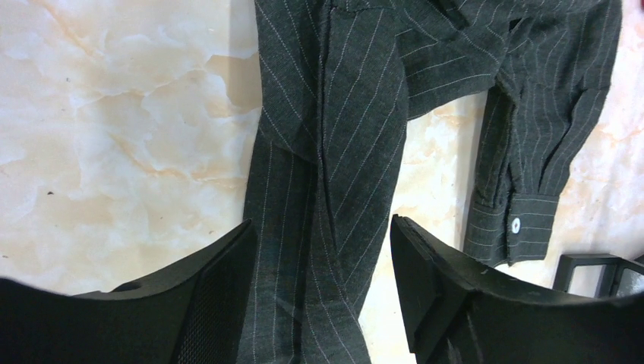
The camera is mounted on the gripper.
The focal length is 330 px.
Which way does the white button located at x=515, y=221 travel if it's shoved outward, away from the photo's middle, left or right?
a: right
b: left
a: right
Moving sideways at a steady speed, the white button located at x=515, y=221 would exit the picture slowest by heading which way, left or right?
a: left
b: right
a: left
